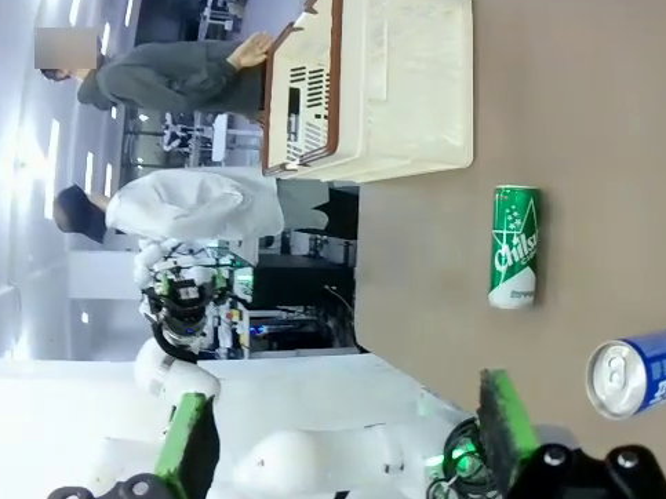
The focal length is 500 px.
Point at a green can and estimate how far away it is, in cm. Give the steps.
Location: (516, 203)
Opposite edges: (511, 307), (518, 186)
Size in pixels = sqrt((518 - 511)^2 + (307 - 186)^2) = 121 px
True size ≈ 13.1 cm
Distance = focal length * true size / size in pixels = 500 * 13.1 / 121 = 54.1 cm
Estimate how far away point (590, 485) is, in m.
0.088
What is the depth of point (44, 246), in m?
4.149
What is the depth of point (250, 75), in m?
1.640
